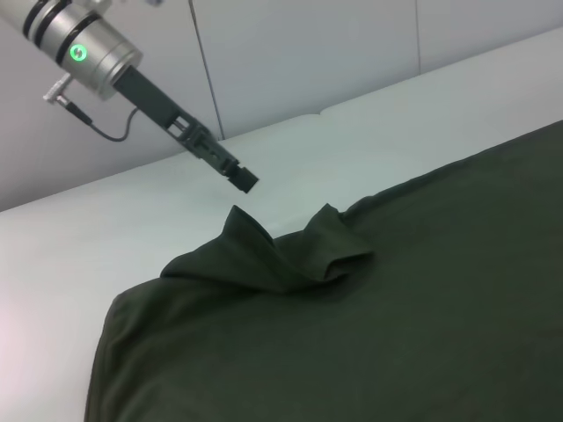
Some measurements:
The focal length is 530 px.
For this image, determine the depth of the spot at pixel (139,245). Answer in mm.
About 594 mm from the camera.
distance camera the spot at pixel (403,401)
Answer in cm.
32.9 cm, roughly.
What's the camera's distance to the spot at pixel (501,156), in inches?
It's 23.8 in away.
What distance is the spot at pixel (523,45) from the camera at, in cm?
I'd say 100.1 cm.
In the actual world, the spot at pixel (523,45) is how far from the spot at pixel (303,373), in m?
0.876 m
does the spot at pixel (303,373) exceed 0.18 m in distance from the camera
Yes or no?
yes
